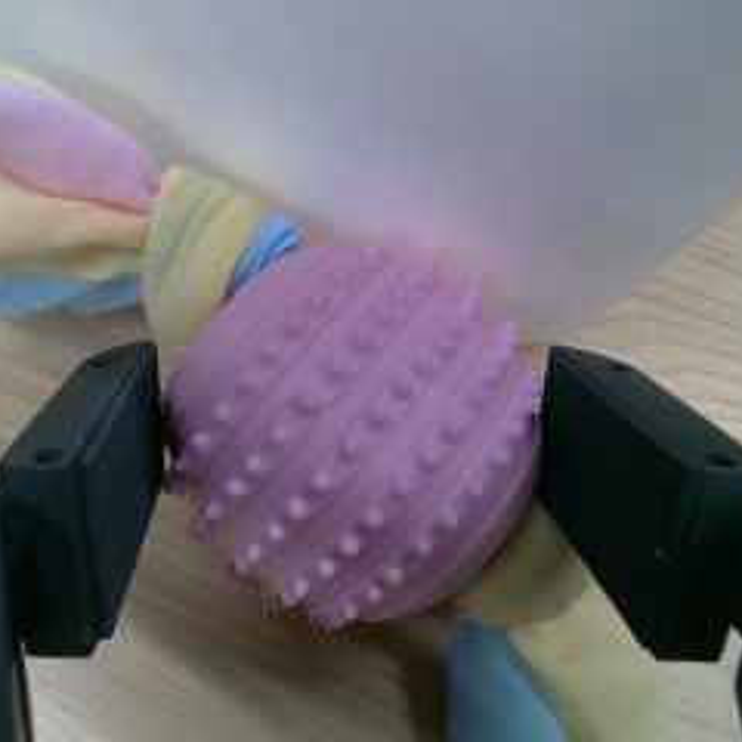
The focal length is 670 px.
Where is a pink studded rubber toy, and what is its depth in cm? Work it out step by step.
Position in the image: (353, 391)
Opposite edges: (229, 305), (485, 561)
Size in the image = sqrt((485 - 229)^2 + (561 - 305)^2) = 362 px
True size: about 4.8 cm
Distance from the camera = focal length * true size / size in the image = 670 * 4.8 / 362 = 8.9 cm
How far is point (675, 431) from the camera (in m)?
0.075
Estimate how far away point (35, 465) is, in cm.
6.8
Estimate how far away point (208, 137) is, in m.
0.111
